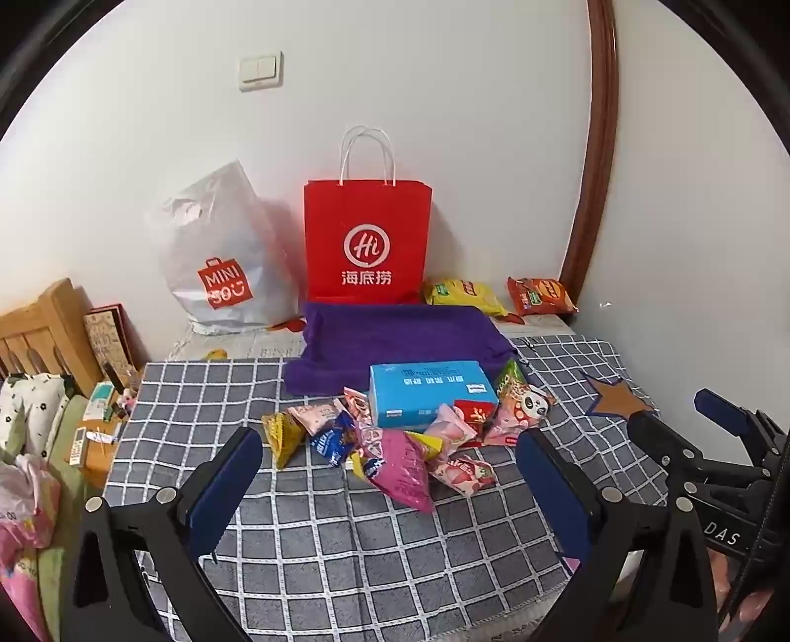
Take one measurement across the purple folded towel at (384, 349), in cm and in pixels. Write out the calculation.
Physical span ≈ 34.9 cm
Edges: (303, 349), (514, 349)
Span in pixels = 514 − 303 = 211 px
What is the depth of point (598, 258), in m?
0.651
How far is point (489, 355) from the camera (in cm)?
51.8
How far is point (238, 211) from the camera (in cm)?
41.9
